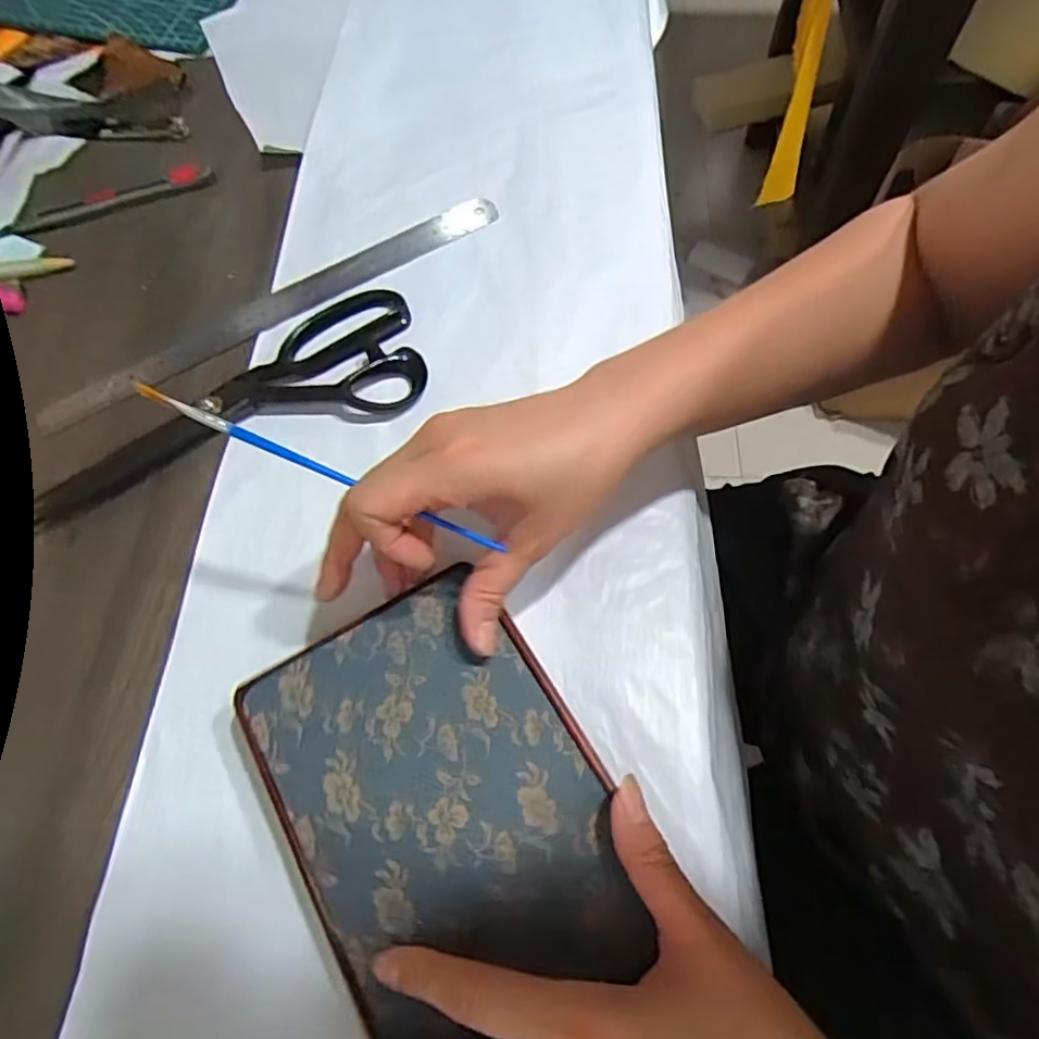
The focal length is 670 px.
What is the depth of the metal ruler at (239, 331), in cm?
44.4
